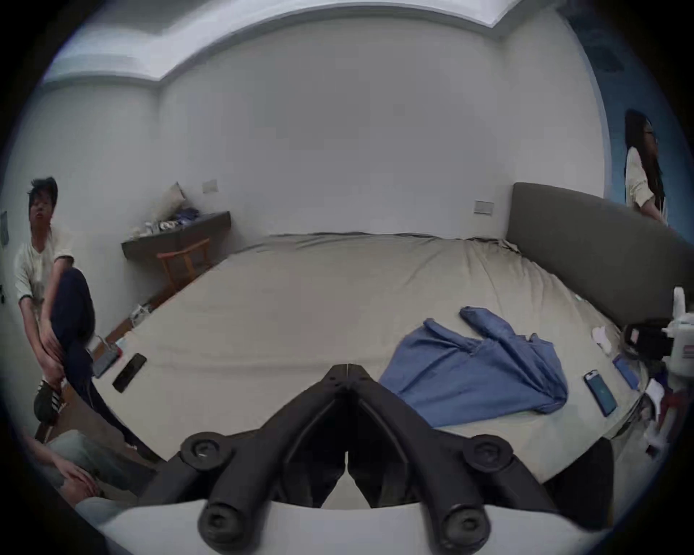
- Determine whether the point at (351, 117) is located at a distance greater than 72 centimetres from the camera. Return a boolean.
- True
- What's the depth of the point at (481, 151) in this frame?
- 109.6 centimetres
- Report the depth value at the point at (241, 130).
- 118.6 centimetres
- At what distance from the camera does the point at (399, 113) appear?
- 107.2 centimetres
- If I drew a straight line from the point at (241, 130) to the point at (351, 117), how long would it be?
- 85.3 centimetres
- Estimate the camera's range to the point at (456, 178).
- 122.3 centimetres
- Along the viewing direction, how far away is the point at (305, 317)?
- 60.9 centimetres
- the depth at the point at (412, 156)?
- 120.1 centimetres
